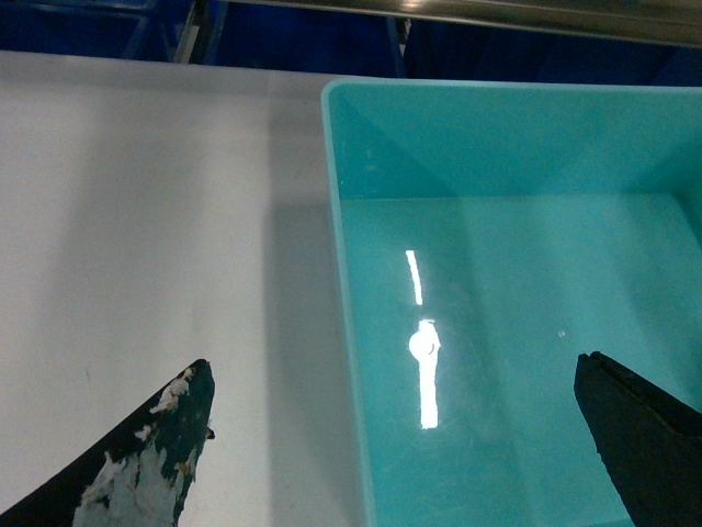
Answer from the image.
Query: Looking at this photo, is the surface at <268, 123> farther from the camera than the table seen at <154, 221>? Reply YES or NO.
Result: YES.
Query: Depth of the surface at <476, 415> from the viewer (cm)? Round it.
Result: Approx. 26 centimetres.
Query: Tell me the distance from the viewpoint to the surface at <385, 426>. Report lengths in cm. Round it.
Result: Approx. 25 centimetres.
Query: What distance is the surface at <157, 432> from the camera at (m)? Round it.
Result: Approx. 0.08 metres.
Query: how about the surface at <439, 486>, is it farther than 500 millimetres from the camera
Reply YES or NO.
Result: NO.
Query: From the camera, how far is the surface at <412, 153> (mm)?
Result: Approx. 278 millimetres.
